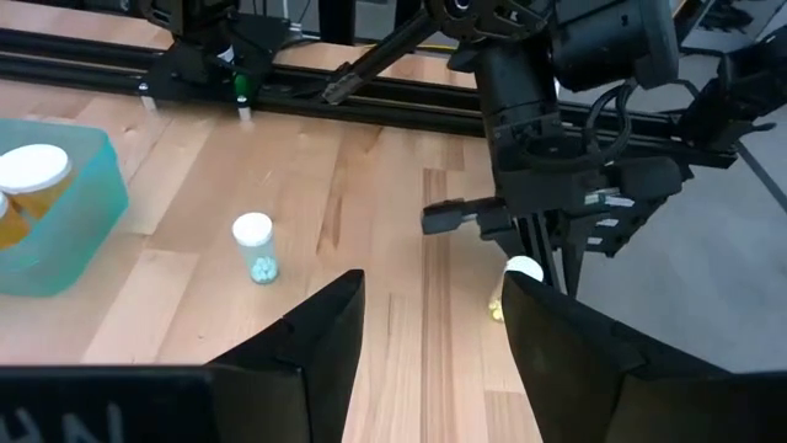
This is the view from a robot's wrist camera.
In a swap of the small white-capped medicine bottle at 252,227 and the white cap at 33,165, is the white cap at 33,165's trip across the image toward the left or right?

Right

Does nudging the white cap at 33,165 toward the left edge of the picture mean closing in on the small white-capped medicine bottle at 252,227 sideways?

No

